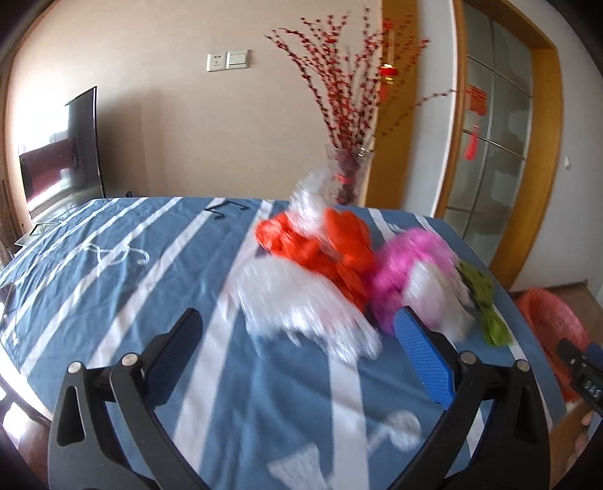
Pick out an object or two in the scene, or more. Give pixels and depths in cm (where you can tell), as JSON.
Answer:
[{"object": "blue striped tablecloth", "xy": [113, 271], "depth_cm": 28.8}, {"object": "dark TV screen", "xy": [60, 158]}]

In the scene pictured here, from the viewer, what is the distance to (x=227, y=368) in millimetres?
192

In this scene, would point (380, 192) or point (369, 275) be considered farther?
point (380, 192)

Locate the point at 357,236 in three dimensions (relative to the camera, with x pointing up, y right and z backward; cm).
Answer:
(1.4, 7.7, -30.1)

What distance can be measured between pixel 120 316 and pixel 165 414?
15.0cm

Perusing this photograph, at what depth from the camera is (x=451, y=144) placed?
780mm

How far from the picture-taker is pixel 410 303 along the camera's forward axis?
0.196 m

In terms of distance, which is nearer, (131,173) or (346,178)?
(346,178)

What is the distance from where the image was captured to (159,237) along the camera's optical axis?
0.390 m

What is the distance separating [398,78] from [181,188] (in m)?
1.046

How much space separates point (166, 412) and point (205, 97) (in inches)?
39.39

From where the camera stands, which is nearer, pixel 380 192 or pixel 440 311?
pixel 440 311

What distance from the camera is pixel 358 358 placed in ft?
0.695

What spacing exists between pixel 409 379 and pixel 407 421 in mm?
48

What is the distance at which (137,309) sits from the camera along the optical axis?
0.235 meters

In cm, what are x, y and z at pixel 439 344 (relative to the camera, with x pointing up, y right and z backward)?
(-3.9, 5.5, -7.4)

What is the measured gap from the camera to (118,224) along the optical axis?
428 mm

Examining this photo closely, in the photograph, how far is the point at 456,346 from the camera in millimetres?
216
